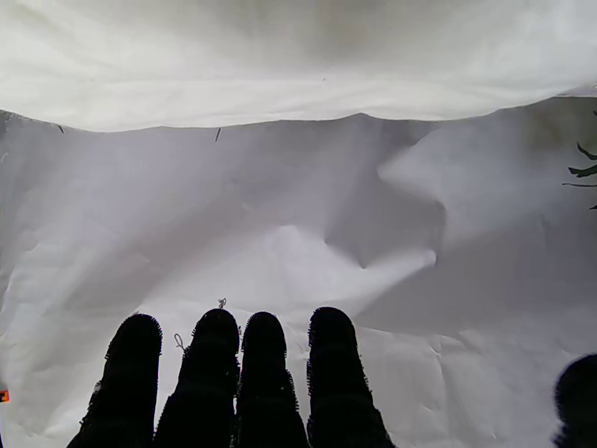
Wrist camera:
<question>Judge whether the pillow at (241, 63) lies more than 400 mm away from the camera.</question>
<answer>No</answer>
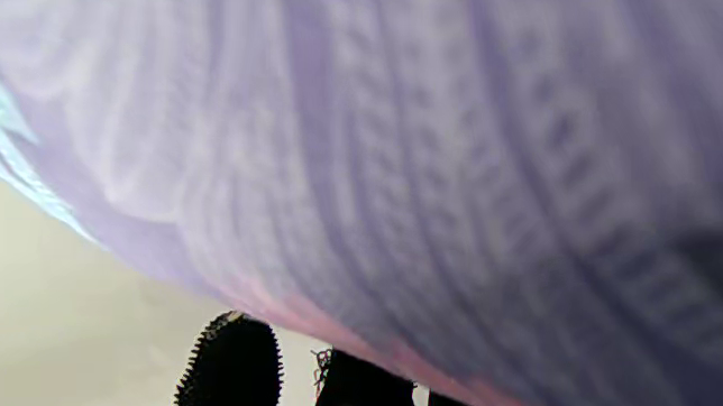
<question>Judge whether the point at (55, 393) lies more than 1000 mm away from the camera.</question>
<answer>No</answer>
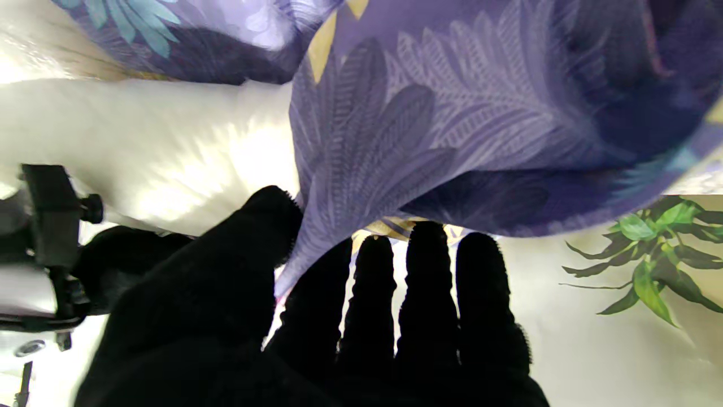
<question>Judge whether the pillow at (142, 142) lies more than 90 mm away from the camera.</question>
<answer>Yes</answer>
